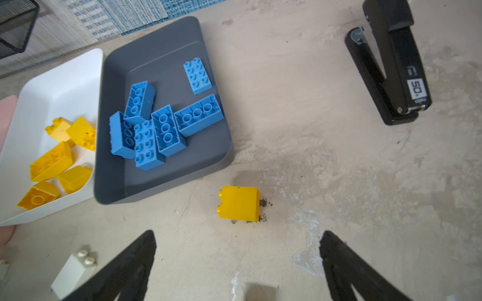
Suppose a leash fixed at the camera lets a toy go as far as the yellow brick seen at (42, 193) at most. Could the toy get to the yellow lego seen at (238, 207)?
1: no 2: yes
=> 2
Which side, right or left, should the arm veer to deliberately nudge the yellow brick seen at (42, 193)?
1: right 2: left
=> 2
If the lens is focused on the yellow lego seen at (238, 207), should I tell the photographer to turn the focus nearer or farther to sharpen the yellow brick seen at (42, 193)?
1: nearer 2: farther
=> 2
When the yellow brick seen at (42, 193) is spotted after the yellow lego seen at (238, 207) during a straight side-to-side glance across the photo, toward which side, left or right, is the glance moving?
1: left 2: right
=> 1
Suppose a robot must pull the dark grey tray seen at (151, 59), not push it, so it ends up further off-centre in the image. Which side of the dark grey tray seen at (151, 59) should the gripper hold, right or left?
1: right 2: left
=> 2
